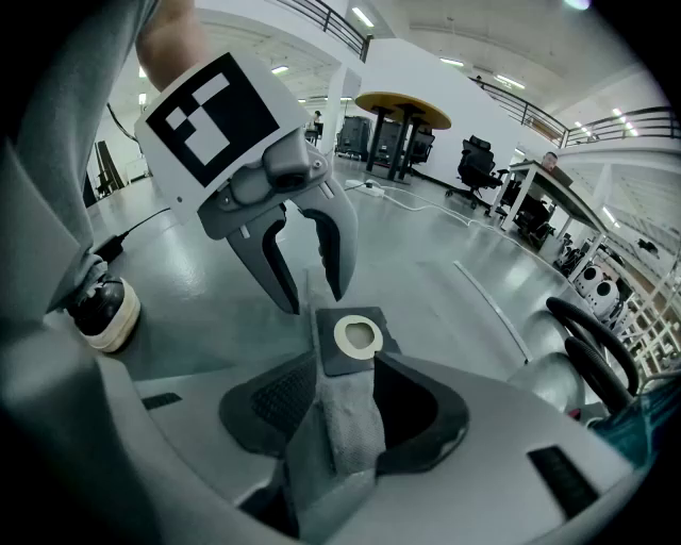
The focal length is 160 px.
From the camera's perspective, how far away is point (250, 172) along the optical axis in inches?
3.69

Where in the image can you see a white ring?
(358, 337)

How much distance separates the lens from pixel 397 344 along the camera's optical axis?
197 mm

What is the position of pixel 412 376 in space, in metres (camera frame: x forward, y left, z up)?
(0.068, -0.035, -0.051)

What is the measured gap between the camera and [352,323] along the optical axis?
0.694ft

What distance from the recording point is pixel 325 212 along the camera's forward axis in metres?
0.126

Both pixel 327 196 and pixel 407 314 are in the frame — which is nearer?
pixel 327 196

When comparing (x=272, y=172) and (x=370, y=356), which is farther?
(x=370, y=356)

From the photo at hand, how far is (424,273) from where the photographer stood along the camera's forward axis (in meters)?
0.327

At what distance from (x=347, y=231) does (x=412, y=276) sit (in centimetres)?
22.6

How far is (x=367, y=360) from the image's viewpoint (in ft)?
0.572

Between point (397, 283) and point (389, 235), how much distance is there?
0.632ft

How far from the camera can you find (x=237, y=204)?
10.2cm

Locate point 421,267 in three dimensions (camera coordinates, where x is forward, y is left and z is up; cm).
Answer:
(34.1, -18.2, 1.3)

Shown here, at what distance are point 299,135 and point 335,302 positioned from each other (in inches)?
7.93

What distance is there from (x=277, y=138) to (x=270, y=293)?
0.124 meters

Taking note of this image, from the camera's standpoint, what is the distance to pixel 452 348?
0.198 meters

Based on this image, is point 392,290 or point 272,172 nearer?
point 272,172
